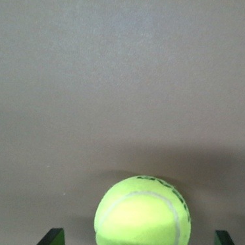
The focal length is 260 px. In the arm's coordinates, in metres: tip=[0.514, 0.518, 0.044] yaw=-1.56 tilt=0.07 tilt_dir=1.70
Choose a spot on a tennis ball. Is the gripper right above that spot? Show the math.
Tennis ball: at (142, 224)
Where the gripper would land: (141, 236)
Offset right in the image ~ 0.001 m
Offset up in the image ~ 0.009 m
Image right, in the arm's axes = (cos(yaw), sin(yaw)) = (cos(-1.56), sin(-1.56)) = (0.011, -1.000)
Image up, in the arm's axes = (-sin(yaw), cos(yaw)) = (1.000, 0.011)
Move = offset right * image right + offset up * image up = 0.001 * (0.011, -1.000) + 0.009 * (1.000, 0.011) = (0.009, -0.001) m
Target = tip + move = (0.514, 0.518) + (0.009, -0.001) = (0.523, 0.517) m
Distance to move = sqrt(0.009**2 + (-0.001)**2) = 0.009 m
Lined up (within 0.02 m)? 0.009 < 0.02, so yes
